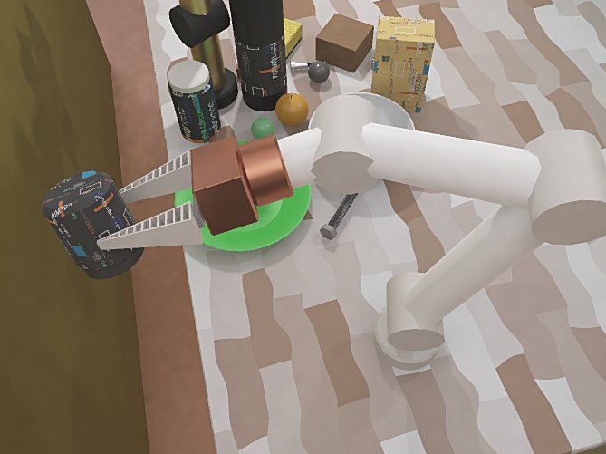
What's the spatial distance between the box located at [403, 60] and the bolt located at [337, 217]?

30.1 cm

What distance is the ball located at [262, 128] from the camera at?

104.1 cm

Of the box located at [403, 60] and the spot at pixel [446, 54], which has the smaller depth?

The box located at [403, 60]

how far apart the spot at pixel [446, 54] and the ball located at [262, 128]

43.4 cm

how far between the spot at pixel [387, 120] and the spot at pixel [408, 55]

12.3 cm

Taking 200 cm as the threshold, is the bolt located at [337, 217] beyond it from the camera?

No

Estimate depth: the spot at pixel [387, 120].

106.1 cm

